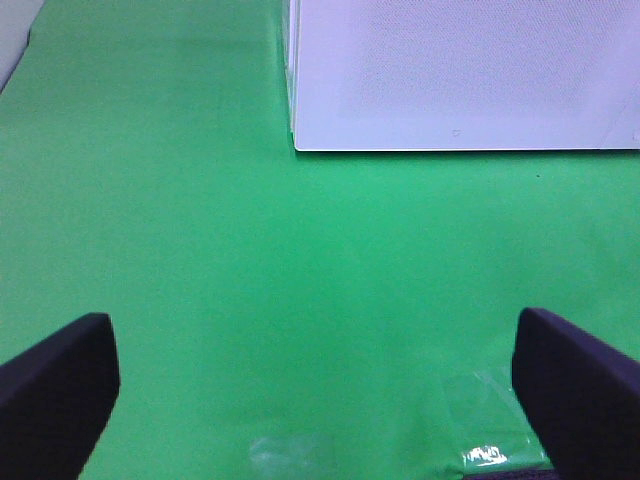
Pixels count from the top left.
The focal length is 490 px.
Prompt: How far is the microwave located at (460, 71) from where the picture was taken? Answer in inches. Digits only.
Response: 17.4

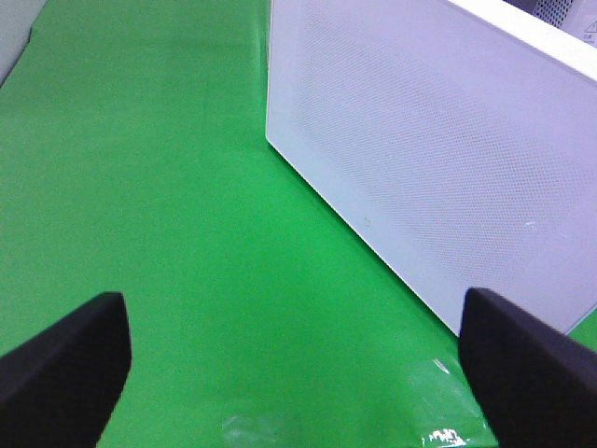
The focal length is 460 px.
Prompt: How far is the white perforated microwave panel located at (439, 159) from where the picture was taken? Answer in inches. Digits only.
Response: 12.8

